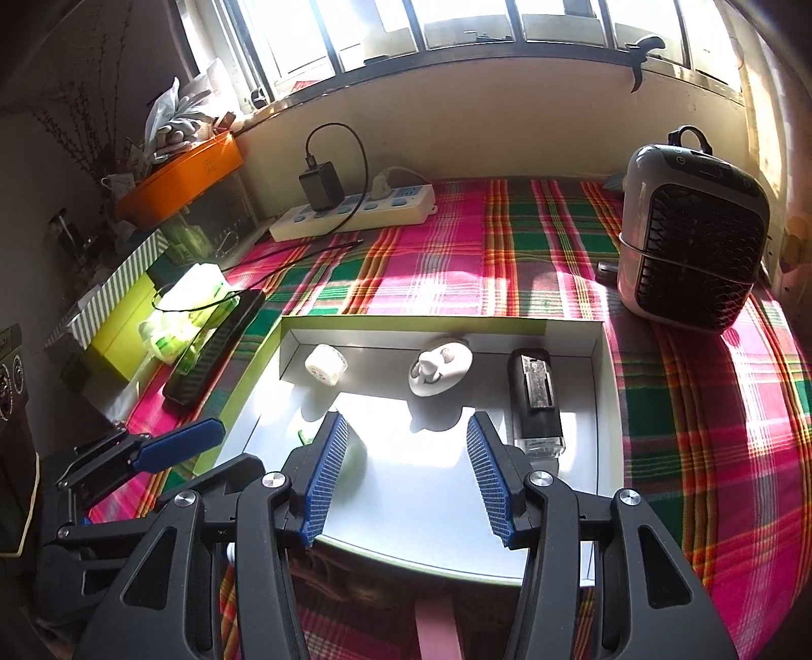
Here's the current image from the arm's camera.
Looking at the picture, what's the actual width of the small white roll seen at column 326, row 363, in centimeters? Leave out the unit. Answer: 2.7
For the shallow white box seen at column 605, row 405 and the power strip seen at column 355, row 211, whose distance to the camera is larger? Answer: power strip
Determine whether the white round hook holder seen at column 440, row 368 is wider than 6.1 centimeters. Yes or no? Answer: No.
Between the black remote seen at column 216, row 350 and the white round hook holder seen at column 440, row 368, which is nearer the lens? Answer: white round hook holder
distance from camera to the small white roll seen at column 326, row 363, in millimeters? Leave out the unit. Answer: 212
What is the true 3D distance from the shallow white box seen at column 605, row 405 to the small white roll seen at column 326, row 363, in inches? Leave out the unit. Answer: 7.1
